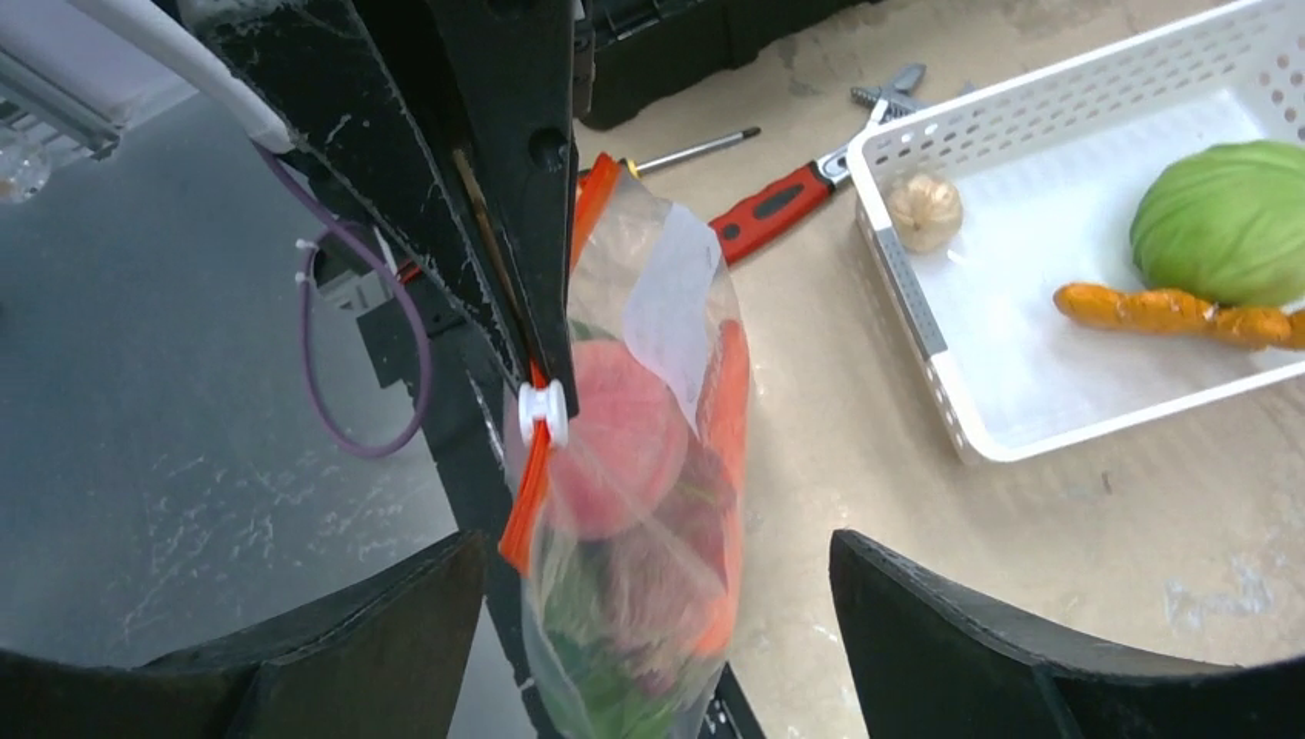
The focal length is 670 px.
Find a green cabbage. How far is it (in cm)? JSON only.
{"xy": [1216, 234], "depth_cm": 35.3}
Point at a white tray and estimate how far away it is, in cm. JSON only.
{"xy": [1053, 145], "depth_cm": 46.1}
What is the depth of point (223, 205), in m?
0.582
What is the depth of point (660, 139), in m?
0.525
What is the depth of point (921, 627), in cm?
9.2
